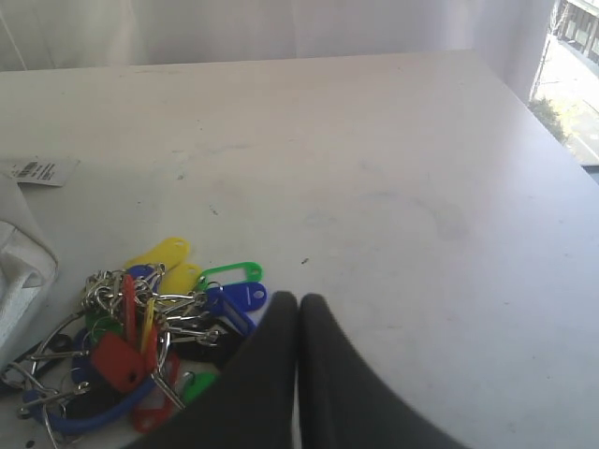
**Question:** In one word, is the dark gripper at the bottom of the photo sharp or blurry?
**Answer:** Blurry

**Question:** Which one is less deep in the scene, the spot at pixel (55, 21) or the small paper label near (37, 171)? Answer in a sentence.
**Answer:** The small paper label near (37, 171) is nearer the lens.

**Question:** does the key tags near (119, 361) sit further than 20 inches away from the lens
Reply YES or NO.
**Answer:** NO

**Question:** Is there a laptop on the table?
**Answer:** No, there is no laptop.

**Question:** what's the real distance the small paper label near (37, 171) to the key tags near (119, 361)
Tell me briefly.
**Answer:** Best guess: 11.2 inches.

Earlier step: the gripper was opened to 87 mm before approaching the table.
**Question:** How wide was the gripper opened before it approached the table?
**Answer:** The gripper was opened to 87 mm.

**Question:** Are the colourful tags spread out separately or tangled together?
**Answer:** They are tangled together in a pile.

**Question:** From where this photo was taken, how far away is the spot at pixel (81, 164)? Tell me briefly.
**Answer:** Maybe 19.1 inches.

